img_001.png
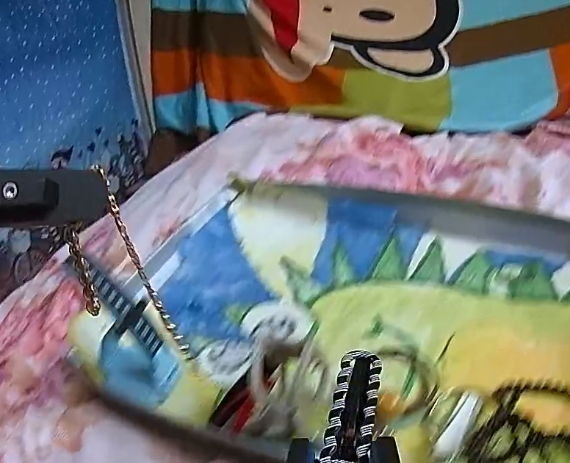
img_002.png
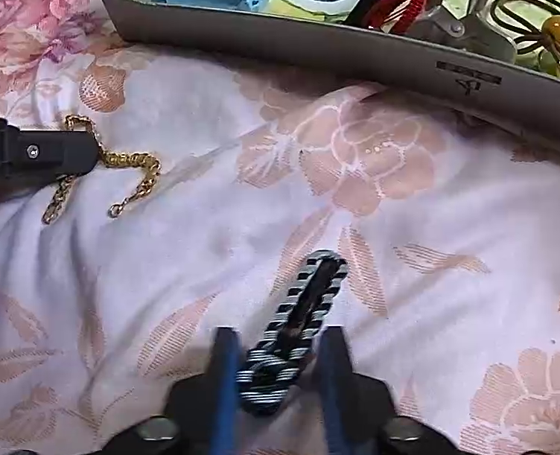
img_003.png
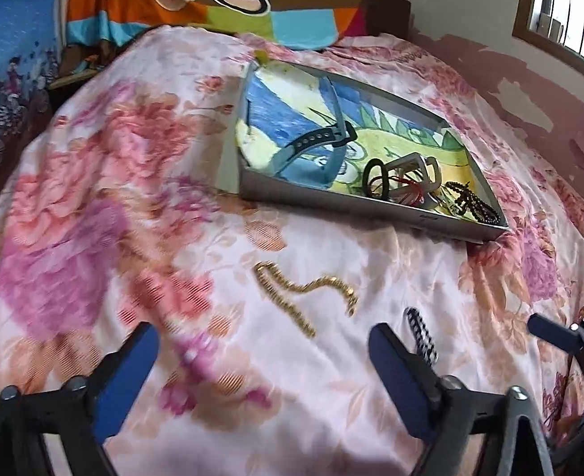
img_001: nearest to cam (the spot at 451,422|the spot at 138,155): the spot at 451,422
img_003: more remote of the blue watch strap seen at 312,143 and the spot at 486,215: the spot at 486,215
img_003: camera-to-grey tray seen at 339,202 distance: 8.8 inches
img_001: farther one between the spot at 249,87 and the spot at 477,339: the spot at 249,87
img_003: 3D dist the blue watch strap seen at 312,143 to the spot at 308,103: 7.1 inches
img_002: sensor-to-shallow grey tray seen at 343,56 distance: 6.3 inches
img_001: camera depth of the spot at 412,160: 24.2 inches
